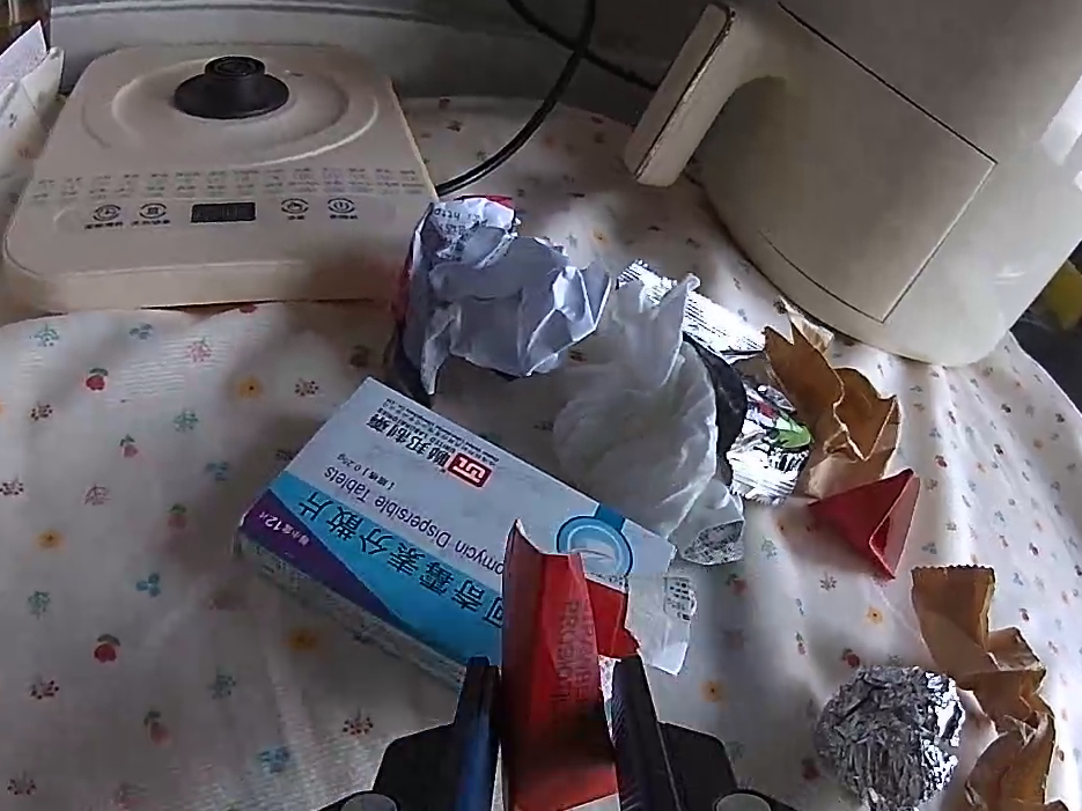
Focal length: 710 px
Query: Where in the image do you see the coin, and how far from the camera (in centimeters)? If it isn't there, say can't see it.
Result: can't see it
Query: From where this photo was taken, how far away is the white tissue, in centimeters? If it isn't there, say can't see it.
Result: It's 21.6 cm away.
Query: Tell me the distance from the viewpoint to the flowered table at (88,569). I need it in centimeters. If it isn't there, say can't see it.
Result: Looks like 16.4 cm.
Query: Find a silver snack bag and give the pixel. If it isn't there, say can't see it.
Result: (765,442)
